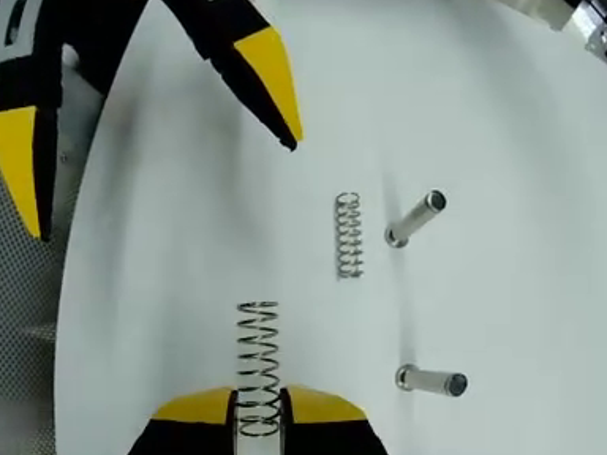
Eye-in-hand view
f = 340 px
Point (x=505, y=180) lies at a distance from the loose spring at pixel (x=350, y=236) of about 16cm.
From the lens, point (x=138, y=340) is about 17cm away.
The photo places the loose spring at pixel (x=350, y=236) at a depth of 21cm.
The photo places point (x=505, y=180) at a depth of 25cm.
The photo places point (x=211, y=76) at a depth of 25cm.
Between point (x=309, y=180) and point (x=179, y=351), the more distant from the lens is point (x=309, y=180).
